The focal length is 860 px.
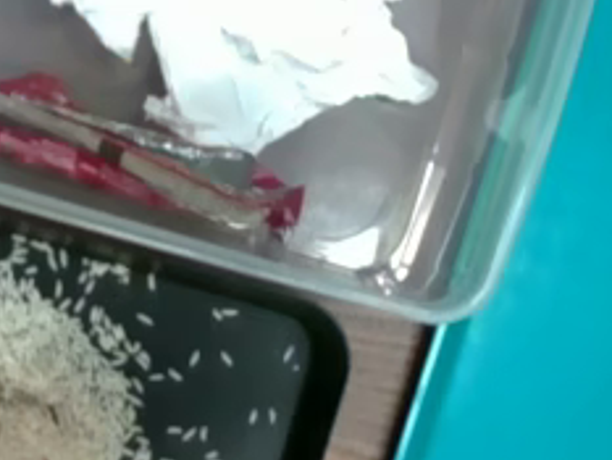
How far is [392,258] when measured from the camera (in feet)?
1.20

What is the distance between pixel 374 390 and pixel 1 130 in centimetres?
18.5

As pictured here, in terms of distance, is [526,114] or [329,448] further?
[329,448]

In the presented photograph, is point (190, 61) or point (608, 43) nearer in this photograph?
point (190, 61)

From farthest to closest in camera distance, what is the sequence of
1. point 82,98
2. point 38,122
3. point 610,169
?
1. point 610,169
2. point 82,98
3. point 38,122

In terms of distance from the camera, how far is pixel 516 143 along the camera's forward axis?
287 mm

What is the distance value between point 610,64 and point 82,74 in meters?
0.23

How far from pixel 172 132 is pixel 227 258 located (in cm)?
6.0

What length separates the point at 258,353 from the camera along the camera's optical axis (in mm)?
362

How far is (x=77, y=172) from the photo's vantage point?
0.33 meters

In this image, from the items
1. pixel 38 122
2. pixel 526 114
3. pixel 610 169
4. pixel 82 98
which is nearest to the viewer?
pixel 526 114

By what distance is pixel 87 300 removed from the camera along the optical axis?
35.6 centimetres

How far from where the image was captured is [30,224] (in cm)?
35.8

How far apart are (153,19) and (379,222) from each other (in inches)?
4.78

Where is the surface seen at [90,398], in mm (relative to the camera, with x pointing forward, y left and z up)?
(353, 90, -71)

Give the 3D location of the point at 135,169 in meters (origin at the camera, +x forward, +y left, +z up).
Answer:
(0.307, 0.060, 0.021)

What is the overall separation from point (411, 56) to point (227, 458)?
0.617 feet

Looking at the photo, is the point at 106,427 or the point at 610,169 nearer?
the point at 106,427

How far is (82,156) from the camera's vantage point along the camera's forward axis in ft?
1.05

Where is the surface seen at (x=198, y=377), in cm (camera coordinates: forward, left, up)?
(35.9, 4.6, -6.3)

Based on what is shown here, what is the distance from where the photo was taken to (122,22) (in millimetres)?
328

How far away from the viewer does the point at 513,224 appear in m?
0.27

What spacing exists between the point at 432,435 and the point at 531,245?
0.309ft
